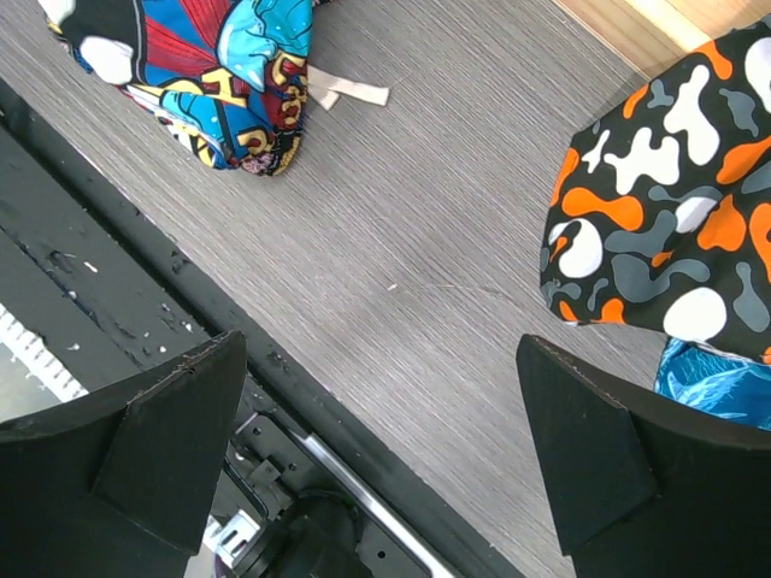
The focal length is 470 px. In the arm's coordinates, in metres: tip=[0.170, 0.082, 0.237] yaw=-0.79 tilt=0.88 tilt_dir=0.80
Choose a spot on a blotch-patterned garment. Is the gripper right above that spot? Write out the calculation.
Blotch-patterned garment: at (657, 243)
Going straight down, the gripper lands at: (390, 311)
Offset right in the image ≈ 0.182 m
Offset up in the image ≈ 0.050 m
Image right, in the arm's axes = (cos(yaw), sin(yaw)) = (cos(-0.79), sin(-0.79)) = (0.704, -0.710)
Image up, in the arm's axes = (-sin(yaw), cos(yaw)) = (0.710, 0.704)
Move = offset right * image right + offset up * image up = 0.182 * (0.704, -0.710) + 0.050 * (0.710, 0.704) = (0.164, -0.094) m
New position = tip + move = (0.170, 0.082) + (0.164, -0.094) = (0.334, -0.012) m
Distance to move = sqrt(0.164^2 + (-0.094)^2) = 0.189 m
Lined up (within 0.02 m)? 0.189 >= 0.02, so no
